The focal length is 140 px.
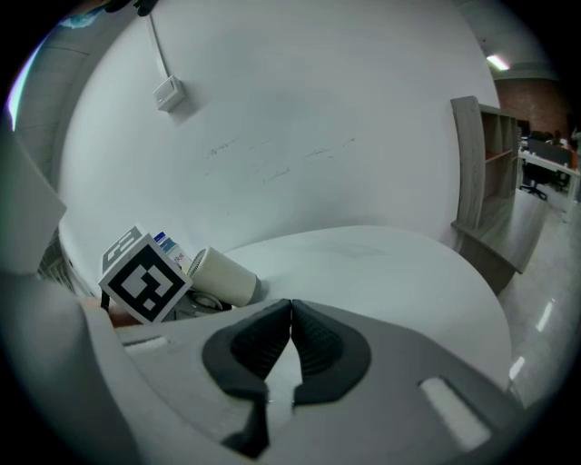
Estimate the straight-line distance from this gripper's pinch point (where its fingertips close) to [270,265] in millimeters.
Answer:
226

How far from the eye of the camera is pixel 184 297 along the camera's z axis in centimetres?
15.0

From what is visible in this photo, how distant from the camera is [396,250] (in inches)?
8.14

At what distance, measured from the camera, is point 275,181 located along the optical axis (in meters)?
0.403

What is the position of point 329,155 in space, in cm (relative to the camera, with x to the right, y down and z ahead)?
(11.5, -22.9, 37.4)

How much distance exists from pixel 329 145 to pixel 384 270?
36.2 cm

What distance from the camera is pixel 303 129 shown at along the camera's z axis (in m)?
0.339

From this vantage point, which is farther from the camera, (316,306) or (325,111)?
(325,111)

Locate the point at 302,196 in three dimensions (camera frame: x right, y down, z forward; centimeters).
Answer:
(3.8, -11.2, 42.7)

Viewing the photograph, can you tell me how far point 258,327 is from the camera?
70 mm

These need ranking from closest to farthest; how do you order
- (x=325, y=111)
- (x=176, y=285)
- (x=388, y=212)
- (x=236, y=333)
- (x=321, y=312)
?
(x=236, y=333)
(x=321, y=312)
(x=176, y=285)
(x=325, y=111)
(x=388, y=212)

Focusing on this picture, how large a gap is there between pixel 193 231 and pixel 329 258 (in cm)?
49.5

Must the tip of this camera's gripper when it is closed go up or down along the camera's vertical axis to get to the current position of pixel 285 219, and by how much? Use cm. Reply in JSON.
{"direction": "up", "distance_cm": 9.5}

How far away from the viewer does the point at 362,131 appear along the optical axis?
0.339 m

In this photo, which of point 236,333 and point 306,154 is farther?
point 306,154

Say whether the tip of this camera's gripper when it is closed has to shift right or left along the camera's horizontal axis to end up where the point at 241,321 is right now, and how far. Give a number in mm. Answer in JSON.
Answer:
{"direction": "left", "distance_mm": 22}

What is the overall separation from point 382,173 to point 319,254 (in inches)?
14.53

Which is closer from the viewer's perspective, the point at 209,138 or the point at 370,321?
the point at 370,321

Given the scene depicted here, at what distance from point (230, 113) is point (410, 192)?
683mm

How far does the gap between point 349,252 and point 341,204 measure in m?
0.235

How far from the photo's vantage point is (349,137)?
13.73 inches

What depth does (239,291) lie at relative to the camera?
19.1 cm

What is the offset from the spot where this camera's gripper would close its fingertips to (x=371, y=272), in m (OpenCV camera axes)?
(0.137, 0.013, 0.091)

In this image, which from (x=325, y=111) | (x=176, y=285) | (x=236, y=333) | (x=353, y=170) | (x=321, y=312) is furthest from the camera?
(x=353, y=170)

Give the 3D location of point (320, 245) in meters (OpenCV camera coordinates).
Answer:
(0.068, 0.032, 0.313)

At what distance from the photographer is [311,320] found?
77 millimetres
